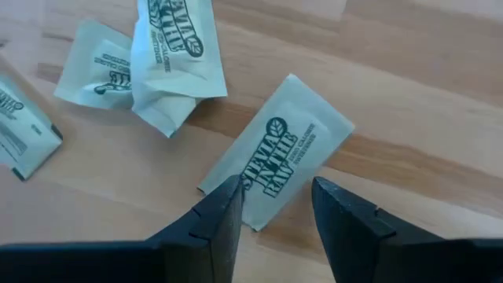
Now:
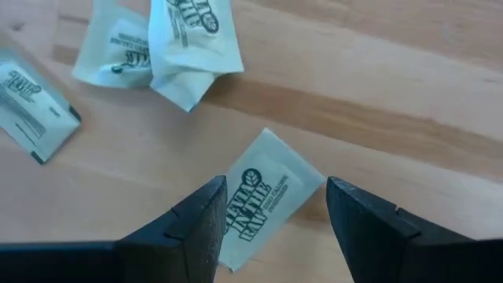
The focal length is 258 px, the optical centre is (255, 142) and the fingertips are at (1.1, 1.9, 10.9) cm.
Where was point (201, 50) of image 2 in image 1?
[184, 75]
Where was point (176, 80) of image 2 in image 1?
[157, 105]
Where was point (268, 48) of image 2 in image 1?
[254, 72]
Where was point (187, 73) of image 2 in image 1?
[168, 98]
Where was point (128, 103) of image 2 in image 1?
[112, 123]
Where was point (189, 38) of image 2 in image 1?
[171, 62]
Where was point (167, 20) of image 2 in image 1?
[149, 43]
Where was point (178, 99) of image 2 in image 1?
[158, 124]
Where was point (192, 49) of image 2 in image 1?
[175, 73]
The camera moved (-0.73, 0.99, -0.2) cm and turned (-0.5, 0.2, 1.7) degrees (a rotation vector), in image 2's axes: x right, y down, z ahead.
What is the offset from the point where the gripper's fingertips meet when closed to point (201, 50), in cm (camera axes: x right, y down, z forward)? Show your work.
Same point in image 1: (184, 75)
Lens distortion: small
Without the rotation = (184, 75) rotated by (0.5, -0.2, -1.7) degrees = (181, 75)
Disparity in y = 75 - 50 = 25 px
Pixels from centre = 75 - 142 = -67 px
Depth = (focal length * move down - pixels from centre * move ahead) / disparity = (258 * 0.99 - (-67) * (-0.2)) / 25 = (255.42 - 13.4) / 25 = 242.02 / 25 = 9.7 cm
Right of the camera = (x - centre x) * depth / focal length = (201 - 255) * 9.7 / 258 = -2.0 cm
Down from the camera = (y - centre y) * depth / focal length = (50 - 142) * 9.7 / 258 = -3.5 cm
Offset = (right, down, depth) - fingertips = (-2.0, -3.5, 9.7) - (1.1, 1.9, 10.9) = (-3.1, -5.4, -1.2) cm
Would closing now pinch that exact spot? no
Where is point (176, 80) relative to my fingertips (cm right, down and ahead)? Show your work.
Same point in image 1: (157, 105)
Lens distortion: small
Without the rotation = (157, 105) rotated by (0.5, -0.2, -1.7) degrees = (155, 106)
Disparity in y = 106 - 80 = 26 px
Pixels from centre = 106 - 142 = -36 px
Depth = (focal length * move down - pixels from centre * move ahead) / disparity = (258 * 0.99 - (-36) * (-0.2)) / 26 = (255.42 - 7.2) / 26 = 248.22 / 26 = 9.5 cm
Right of the camera = (x - centre x) * depth / focal length = (176 - 255) * 9.5 / 258 = -2.9 cm
Down from the camera = (y - centre y) * depth / focal length = (80 - 142) * 9.5 / 258 = -2.3 cm
Offset = (right, down, depth) - fingertips = (-2.9, -2.3, 9.5) - (1.1, 1.9, 10.9) = (-4.0, -4.2, -1.4) cm
Would closing now pinch that exact spot? no
